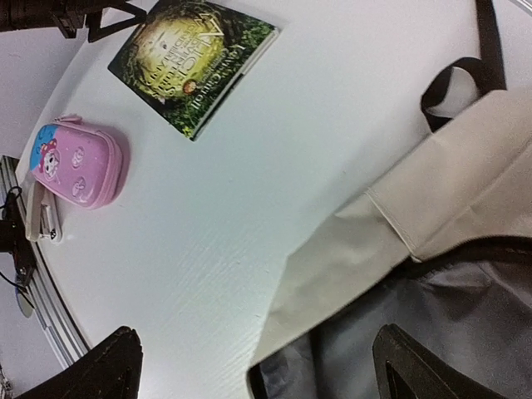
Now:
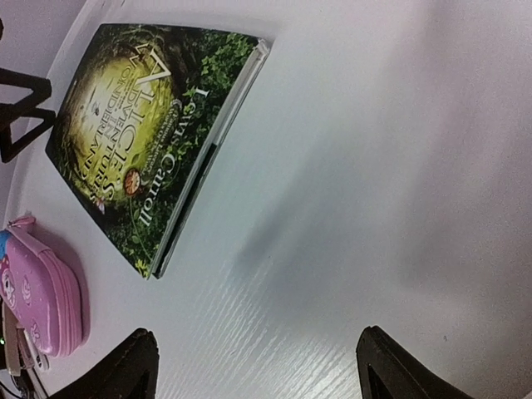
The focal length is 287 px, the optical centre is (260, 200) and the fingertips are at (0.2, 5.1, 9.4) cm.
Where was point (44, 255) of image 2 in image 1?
[100, 133]
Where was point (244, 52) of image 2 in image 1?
[267, 32]
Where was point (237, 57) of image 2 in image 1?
[262, 34]
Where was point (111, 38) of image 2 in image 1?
[179, 3]
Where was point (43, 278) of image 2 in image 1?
[101, 144]
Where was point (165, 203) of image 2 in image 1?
[211, 97]
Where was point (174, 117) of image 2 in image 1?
[222, 57]
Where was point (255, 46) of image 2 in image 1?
[272, 30]
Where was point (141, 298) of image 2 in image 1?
[178, 155]
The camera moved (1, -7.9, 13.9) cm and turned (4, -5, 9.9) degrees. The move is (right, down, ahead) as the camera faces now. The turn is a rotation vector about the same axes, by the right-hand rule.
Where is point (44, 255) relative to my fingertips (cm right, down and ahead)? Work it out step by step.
Same point in image 1: (100, 133)
Lens distortion: too large to triangulate
Depth ≈ 20.5 cm
Right of the camera ≈ -19.5 cm
Down from the camera ≈ 5.0 cm
From the fingertips = (right, down, depth) - fingertips = (-19.5, 5.0, 20.5) - (0.2, 5.1, 9.4) = (-19.7, -0.1, 11.1) cm
Would closing now pinch that exact spot? no
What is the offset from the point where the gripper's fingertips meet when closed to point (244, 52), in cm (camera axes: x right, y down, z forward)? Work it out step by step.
Same point in image 1: (267, 32)
Lens distortion: too large to triangulate
Depth ≈ 13.7 cm
Right of the camera ≈ -0.8 cm
Down from the camera ≈ -7.7 cm
From the fingertips = (right, down, depth) - fingertips = (-0.8, -7.7, 13.7) - (0.2, 5.1, 9.4) = (-1.0, -12.8, 4.3) cm
Would closing now pinch that exact spot? no
